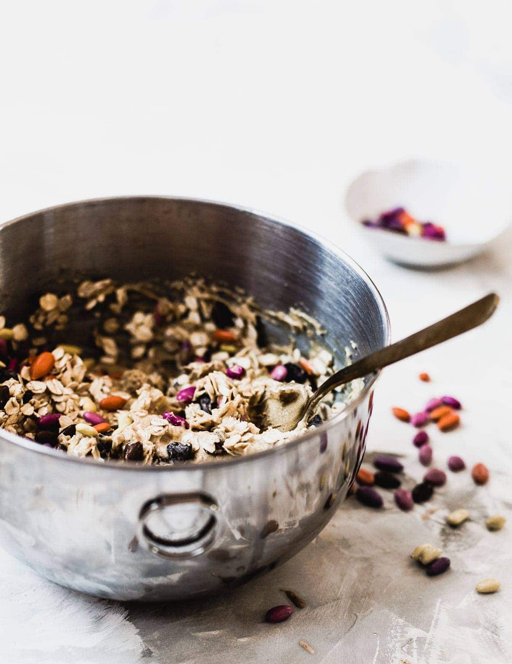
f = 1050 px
<question>Need depth of the metal spoon from the camera. Use centimeters. Format: JSON</question>
<answer>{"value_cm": 55.0}</answer>
